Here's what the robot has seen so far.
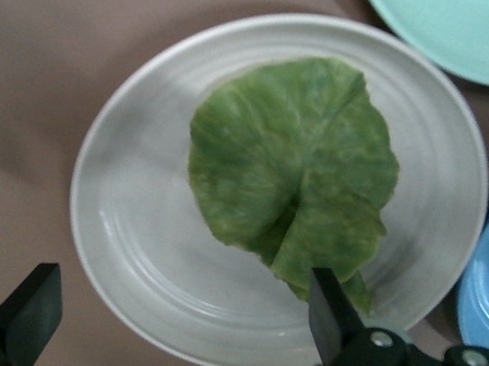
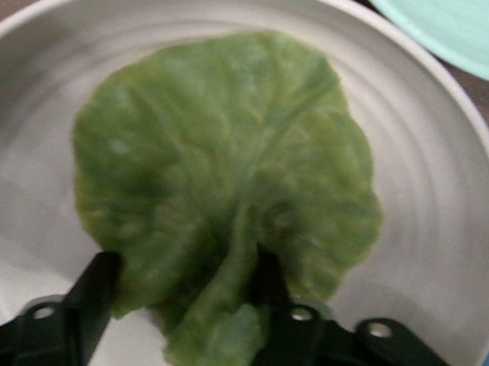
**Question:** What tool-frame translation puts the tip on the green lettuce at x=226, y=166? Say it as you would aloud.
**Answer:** One inch right, two inches up, one inch back

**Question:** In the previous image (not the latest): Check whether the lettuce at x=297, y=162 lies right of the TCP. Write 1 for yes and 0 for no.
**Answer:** 1

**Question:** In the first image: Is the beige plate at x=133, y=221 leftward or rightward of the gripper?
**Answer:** Left

